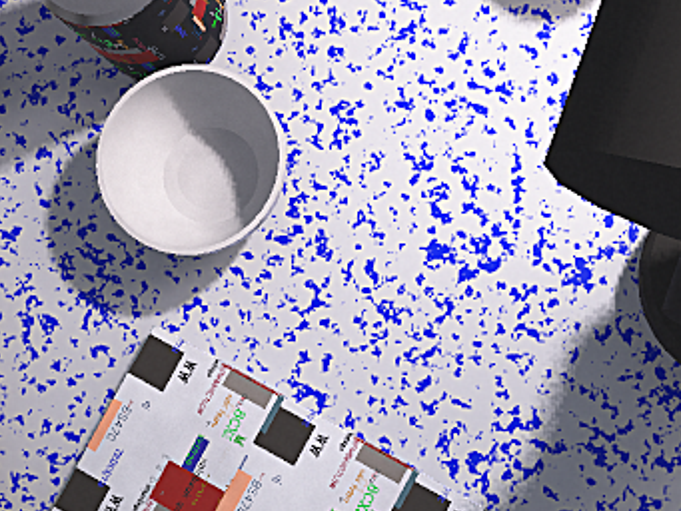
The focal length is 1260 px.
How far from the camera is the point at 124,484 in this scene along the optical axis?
0.679 meters

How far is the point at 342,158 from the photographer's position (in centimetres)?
69.6

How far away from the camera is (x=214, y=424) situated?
676 mm

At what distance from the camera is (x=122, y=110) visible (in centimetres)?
67.7

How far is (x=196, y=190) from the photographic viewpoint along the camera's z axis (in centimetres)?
70.3

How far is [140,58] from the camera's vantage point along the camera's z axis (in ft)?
2.187

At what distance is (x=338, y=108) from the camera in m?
0.701

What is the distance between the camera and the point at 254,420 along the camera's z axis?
67.2cm

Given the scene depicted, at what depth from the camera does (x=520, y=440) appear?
2.158 feet

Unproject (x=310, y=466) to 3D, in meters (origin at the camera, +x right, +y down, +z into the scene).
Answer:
(-0.016, 0.111, 0.664)
